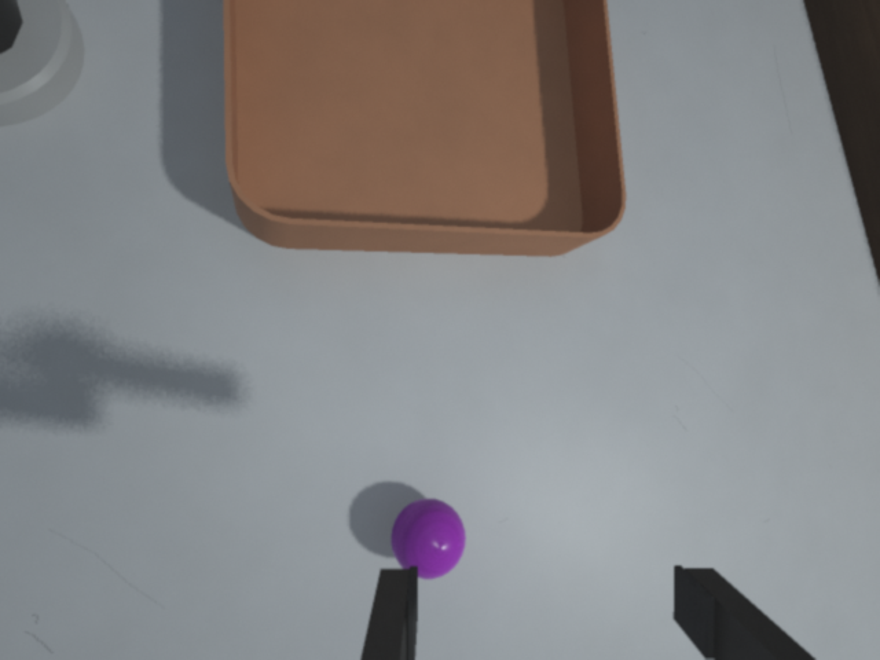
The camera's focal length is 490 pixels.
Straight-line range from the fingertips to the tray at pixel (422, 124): 10.5 inches.
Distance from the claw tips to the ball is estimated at 4.6 inches.
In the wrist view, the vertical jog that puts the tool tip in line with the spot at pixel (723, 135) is 8.9 inches up.
